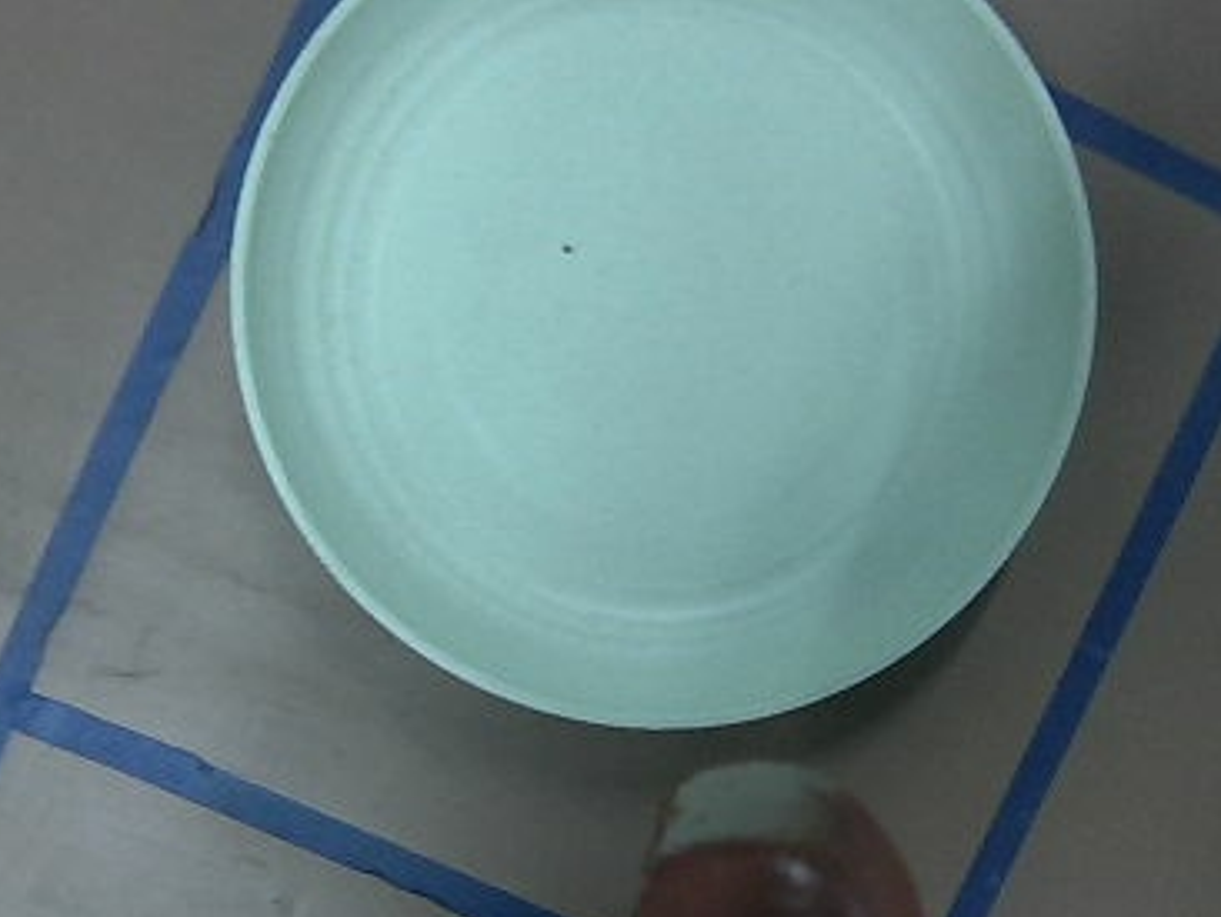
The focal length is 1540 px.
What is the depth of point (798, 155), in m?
0.379
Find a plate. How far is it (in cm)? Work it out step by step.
Pixel: (665, 238)
Edge pixels: (231, 291), (1092, 291)
Apparent span = 1092 - 231 = 861 px
Real span ~ 20.1 cm
Depth = focal length * real span / apparent span = 1540 * 20.1 / 861 = 36.0 cm
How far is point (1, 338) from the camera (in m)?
0.363
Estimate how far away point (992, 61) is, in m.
0.359
